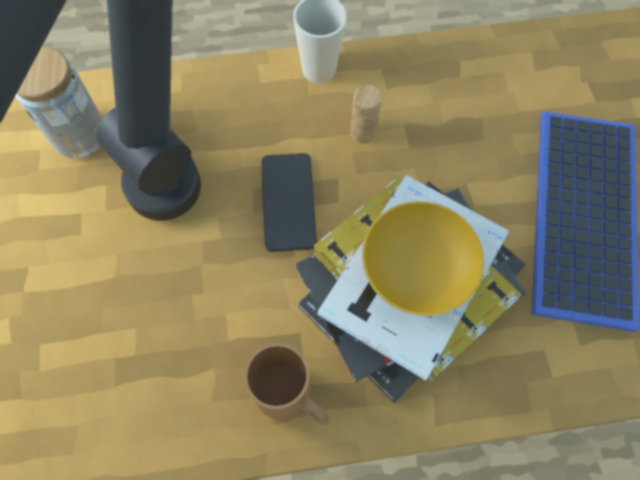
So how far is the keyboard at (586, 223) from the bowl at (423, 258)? 25.0 cm
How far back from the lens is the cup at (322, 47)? 84.2 cm
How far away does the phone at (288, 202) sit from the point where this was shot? 84.7 cm
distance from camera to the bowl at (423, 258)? 74.1 cm
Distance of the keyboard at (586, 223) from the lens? 83.0 cm
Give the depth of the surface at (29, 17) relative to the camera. 42.3 cm
